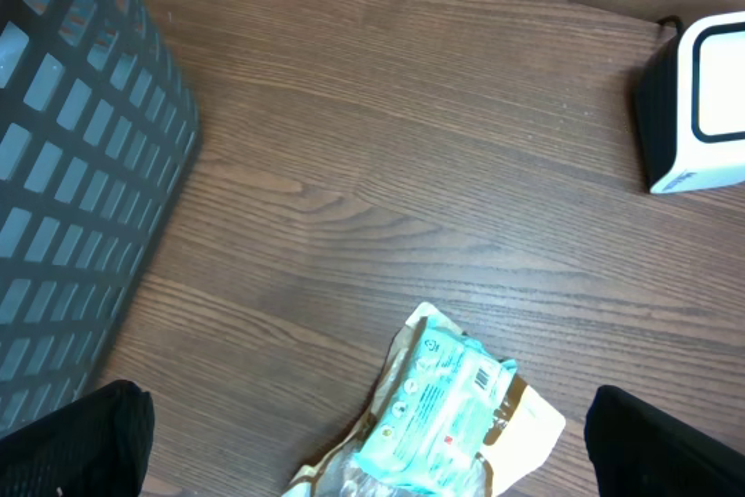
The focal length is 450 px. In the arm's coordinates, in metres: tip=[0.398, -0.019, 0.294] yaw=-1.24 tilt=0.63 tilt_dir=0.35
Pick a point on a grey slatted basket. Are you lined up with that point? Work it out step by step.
Grey slatted basket: at (60, 138)
Spot straight below the gripper: (364, 348)
Error right in the image ≈ -0.159 m
Error up in the image ≈ 0.113 m
Image right, in the arm's axes = (cos(yaw), sin(yaw)) = (cos(-1.24), sin(-1.24)) = (0.325, -0.946)
Image up, in the arm's axes = (-sin(yaw), cos(yaw)) = (0.946, 0.325)
Move = error right · image right + error up · image up = -0.159 · (0.325, -0.946) + 0.113 · (0.946, 0.325) = (0.055, 0.187) m
Goal = tip + move = (0.398, -0.019) + (0.055, 0.187) = (0.453, 0.168) m
Distance to move = √(0.055² + 0.187²) = 0.195 m
Lined up (within 0.02 m)? 0.195 ≥ 0.02, so no
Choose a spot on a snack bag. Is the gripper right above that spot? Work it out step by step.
Snack bag: at (458, 428)
Spot straight below the gripper: (364, 348)
Error right in the image ≈ 0.071 m
Error up in the image ≈ -0.056 m
Image right, in the arm's axes = (cos(yaw), sin(yaw)) = (cos(-1.24), sin(-1.24)) = (0.325, -0.946)
Image up, in the arm's axes = (-sin(yaw), cos(yaw)) = (0.946, 0.325)
Move = error right · image right + error up · image up = 0.071 · (0.325, -0.946) + (-0.056) · (0.946, 0.325) = (-0.030, -0.085) m
Goal = tip + move = (0.398, -0.019) + (-0.030, -0.085) = (0.368, -0.104) m
Distance to move = √((-0.030)² + (-0.085)²) = 0.090 m
Lined up (within 0.02 m)? 0.090 ≥ 0.02, so no
